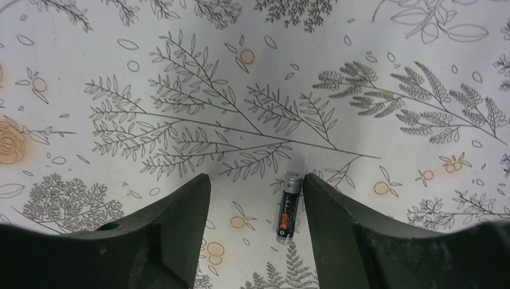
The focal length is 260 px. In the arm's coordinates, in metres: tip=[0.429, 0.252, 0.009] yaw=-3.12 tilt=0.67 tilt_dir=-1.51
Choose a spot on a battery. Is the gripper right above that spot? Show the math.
Battery: pixel (288, 208)
Where the gripper would land: (256, 177)
Offset right in the image: about 0.020 m
Offset up in the image: about -0.018 m
Image right, in the arm's axes = (cos(yaw), sin(yaw)) = (cos(-3.12), sin(-3.12)) = (-1.000, -0.022)
Image up, in the arm's axes = (-sin(yaw), cos(yaw)) = (0.022, -1.000)
Move = offset right * image right + offset up * image up = 0.020 * (-1.000, -0.022) + (-0.018) * (0.022, -1.000) = (-0.020, 0.018) m
New position = tip + move = (0.429, 0.252) + (-0.020, 0.018) = (0.409, 0.270) m
Length of the move = sqrt((-0.020)^2 + 0.018^2) = 0.027 m
Lined up (within 0.02 m)? 0.027 >= 0.02, so no
